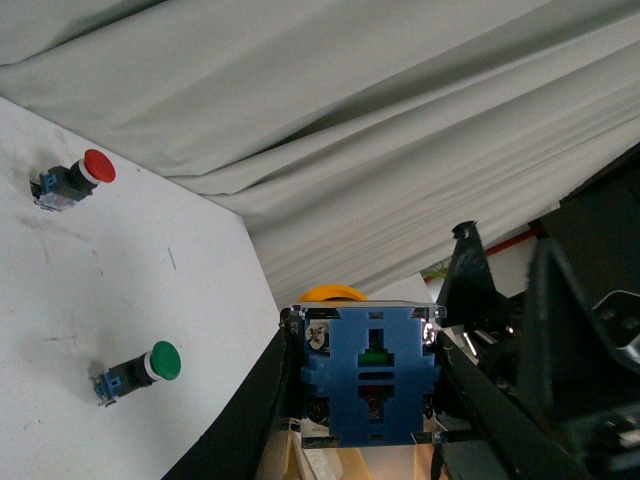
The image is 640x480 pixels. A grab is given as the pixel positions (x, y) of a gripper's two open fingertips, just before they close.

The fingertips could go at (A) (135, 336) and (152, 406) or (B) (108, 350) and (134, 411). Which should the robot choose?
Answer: A

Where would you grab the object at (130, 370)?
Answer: [[131, 342], [153, 400]]

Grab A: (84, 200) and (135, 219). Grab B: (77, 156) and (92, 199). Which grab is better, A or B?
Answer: B

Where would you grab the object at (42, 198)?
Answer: [[61, 153], [99, 200]]

